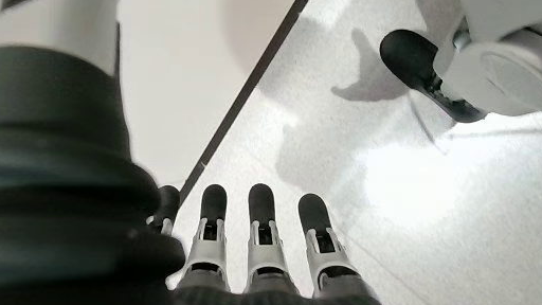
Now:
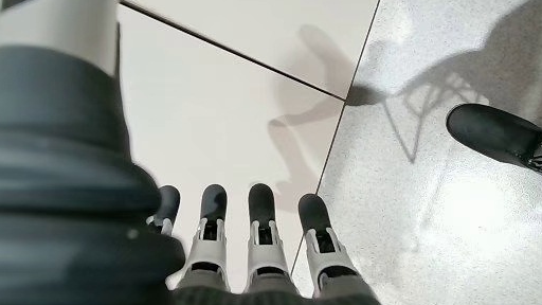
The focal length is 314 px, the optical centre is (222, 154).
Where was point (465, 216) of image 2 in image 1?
[370, 132]
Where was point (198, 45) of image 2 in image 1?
out of view
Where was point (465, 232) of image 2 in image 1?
[366, 146]
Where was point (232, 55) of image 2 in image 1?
out of view
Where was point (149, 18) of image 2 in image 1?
out of view
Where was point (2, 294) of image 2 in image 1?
on the gripper
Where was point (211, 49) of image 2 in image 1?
out of view
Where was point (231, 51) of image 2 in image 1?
out of view
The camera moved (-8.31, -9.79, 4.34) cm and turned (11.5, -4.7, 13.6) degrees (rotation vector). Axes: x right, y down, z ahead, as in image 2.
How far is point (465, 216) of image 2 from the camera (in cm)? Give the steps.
Same point in image 1: (370, 132)
Lens distortion: small
Without the rotation = (370, 132) rotated by (-11.5, 4.7, -13.6) degrees = (399, 156)
Parallax in x = 399 - 465 = -66 px
Pixels from centre = 399 - 222 = 177 px
Depth = (focal length · move right - pixels from centre · move ahead) / parallax = (314 · (-8.31) - 177 · 4.34) / (-66) = (-2609.34 - 768.18) / (-66) = -3377.52 / (-66) = 51.2 cm
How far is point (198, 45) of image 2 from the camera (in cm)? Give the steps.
Same point in image 1: out of view, so can't triangulate
Estimated depth ≈ 22.5 cm
